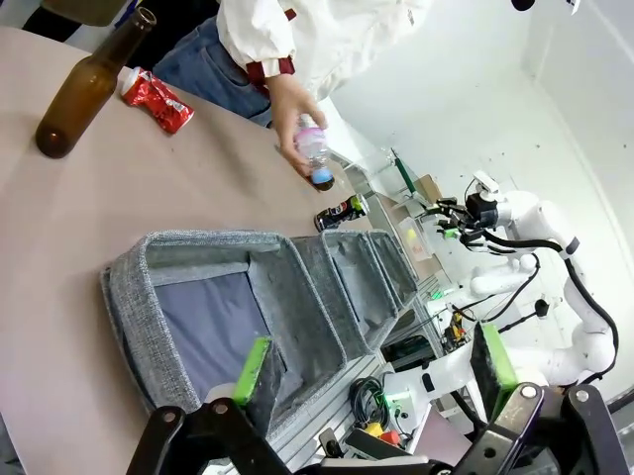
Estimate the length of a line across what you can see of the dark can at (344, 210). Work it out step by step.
True size ≈ 13.0 cm
Opposite edges: (315, 224), (365, 202)
Size in pixels = sqrt((365 - 315)^2 + (224 - 202)^2) = 55 px
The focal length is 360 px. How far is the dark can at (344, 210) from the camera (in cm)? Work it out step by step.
Depth = focal length * true size / size in pixels = 360 * 13.0 / 55 = 85.1 cm
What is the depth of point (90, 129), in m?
0.39
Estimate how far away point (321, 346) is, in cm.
52.4
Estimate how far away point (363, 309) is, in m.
0.81
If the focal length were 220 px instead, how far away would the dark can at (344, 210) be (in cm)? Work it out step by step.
Depth = focal length * true size / size in pixels = 220 * 13.0 / 55 = 52.0 cm
